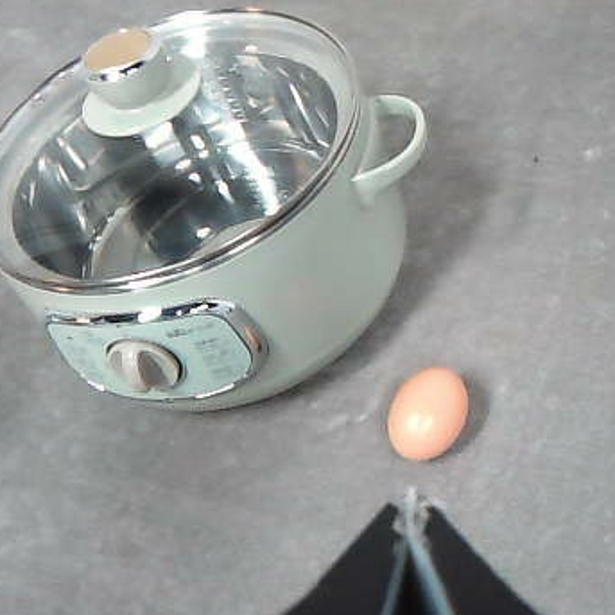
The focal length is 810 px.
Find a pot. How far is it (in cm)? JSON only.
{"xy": [244, 278], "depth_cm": 42.2}
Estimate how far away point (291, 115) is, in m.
0.526
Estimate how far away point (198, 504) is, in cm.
48.7
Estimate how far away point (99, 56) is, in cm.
45.1
